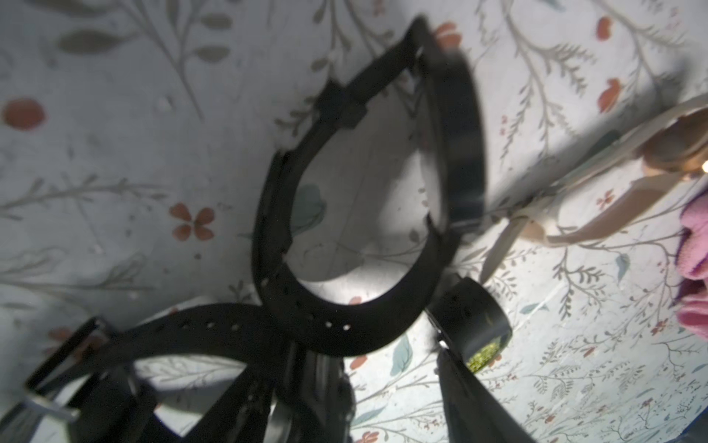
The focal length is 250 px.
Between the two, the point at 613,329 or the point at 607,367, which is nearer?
the point at 613,329

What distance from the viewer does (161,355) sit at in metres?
0.070

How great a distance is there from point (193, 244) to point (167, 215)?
1.0cm

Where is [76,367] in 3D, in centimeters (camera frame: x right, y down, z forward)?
(-8.0, 3.9, 7.1)

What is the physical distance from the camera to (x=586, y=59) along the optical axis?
8.8cm

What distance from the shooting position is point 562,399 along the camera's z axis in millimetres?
212

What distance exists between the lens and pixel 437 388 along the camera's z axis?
0.148 m

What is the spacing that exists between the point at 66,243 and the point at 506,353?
8.12 inches

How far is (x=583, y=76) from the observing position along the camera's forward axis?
0.091m

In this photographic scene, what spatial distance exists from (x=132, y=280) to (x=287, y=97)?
69 millimetres

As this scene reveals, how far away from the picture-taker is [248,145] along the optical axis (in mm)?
68

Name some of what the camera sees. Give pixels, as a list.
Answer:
- small black watch (473, 326)

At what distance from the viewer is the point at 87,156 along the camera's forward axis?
60mm

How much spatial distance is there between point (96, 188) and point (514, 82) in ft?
0.418

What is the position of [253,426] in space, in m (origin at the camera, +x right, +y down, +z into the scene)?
(-0.031, 0.060, 0.077)

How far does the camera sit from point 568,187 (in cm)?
9.5

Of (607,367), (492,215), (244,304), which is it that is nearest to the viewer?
(244,304)

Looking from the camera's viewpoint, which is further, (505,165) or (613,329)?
(613,329)
